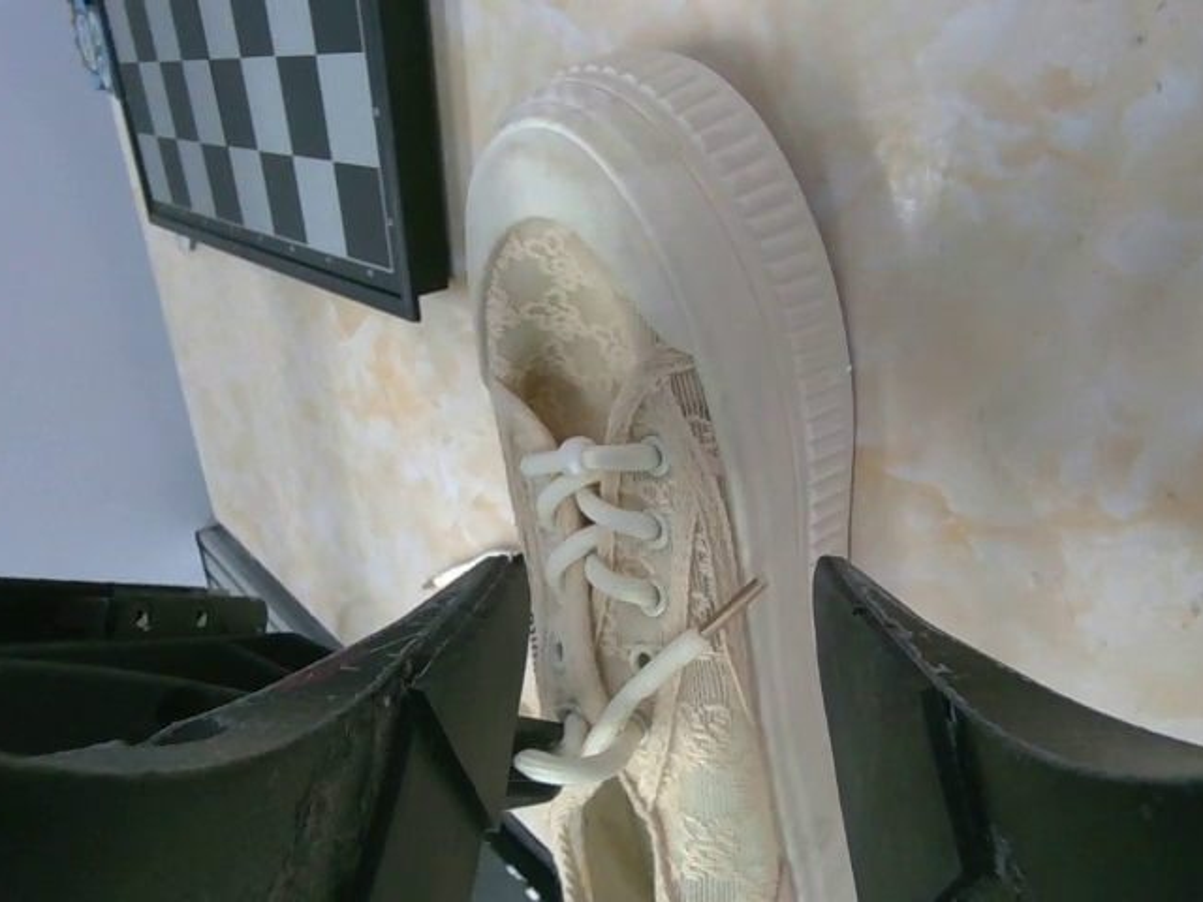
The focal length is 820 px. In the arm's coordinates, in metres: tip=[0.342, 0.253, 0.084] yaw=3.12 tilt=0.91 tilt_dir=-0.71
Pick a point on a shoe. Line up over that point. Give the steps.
Shoe: pixel (754, 301)
Spot straight below the gripper: (757, 525)
Error right in the picture ≈ -0.009 m
Error up in the picture ≈ 0.044 m
Picture right, in the arm's axes = (cos(yaw), sin(yaw)) = (cos(3.12), sin(3.12)) = (-1.000, 0.022)
Picture up, in the arm's axes = (-sin(yaw), cos(yaw)) = (-0.022, -1.000)
Move = error right × picture right + error up × picture up = -0.009 × (-1.000, 0.022) + 0.044 × (-0.022, -1.000) = (0.008, -0.044) m
Target = tip + move = (0.342, 0.253) + (0.008, -0.044) = (0.350, 0.209) m
Length of the move = √(0.008² + (-0.044)²) = 0.045 m
Lined up to begin with (within 0.02 m)? 0.045 ≥ 0.02, so no
